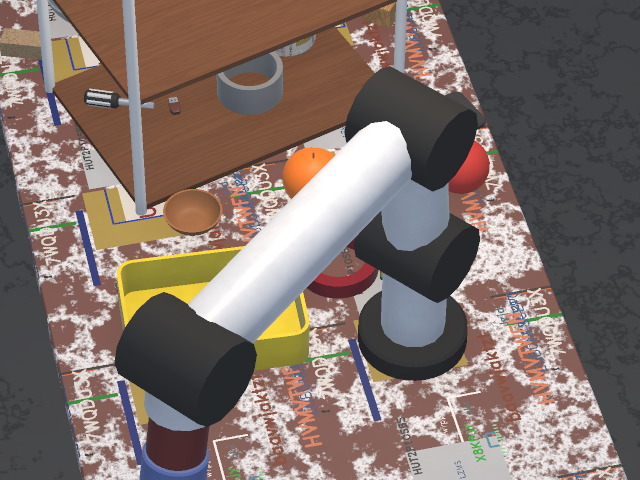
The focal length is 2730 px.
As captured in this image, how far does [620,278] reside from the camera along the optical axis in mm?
4661

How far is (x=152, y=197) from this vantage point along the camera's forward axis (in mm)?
3671

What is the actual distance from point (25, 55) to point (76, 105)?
0.421ft

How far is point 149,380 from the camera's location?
2989 millimetres

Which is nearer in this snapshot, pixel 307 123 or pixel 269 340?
pixel 269 340

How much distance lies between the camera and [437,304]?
3419mm

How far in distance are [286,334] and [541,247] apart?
4.380 ft

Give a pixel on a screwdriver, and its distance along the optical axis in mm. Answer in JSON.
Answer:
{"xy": [108, 99], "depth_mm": 3768}

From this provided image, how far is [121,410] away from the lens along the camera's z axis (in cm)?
343.7

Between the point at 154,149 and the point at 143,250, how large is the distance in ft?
0.584

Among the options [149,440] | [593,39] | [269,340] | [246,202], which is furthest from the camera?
[593,39]

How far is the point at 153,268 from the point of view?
354.0cm

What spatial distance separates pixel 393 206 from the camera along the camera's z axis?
3.268m

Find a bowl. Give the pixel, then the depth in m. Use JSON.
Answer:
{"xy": [192, 211], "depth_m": 3.661}

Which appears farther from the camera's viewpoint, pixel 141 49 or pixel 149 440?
pixel 141 49

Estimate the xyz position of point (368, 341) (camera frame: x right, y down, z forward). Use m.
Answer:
(0.062, 0.129, 3.470)

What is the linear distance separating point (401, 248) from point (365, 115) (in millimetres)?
225

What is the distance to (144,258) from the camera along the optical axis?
138.99 inches

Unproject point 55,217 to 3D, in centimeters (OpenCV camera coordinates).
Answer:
(-35.4, -3.0, 365.8)
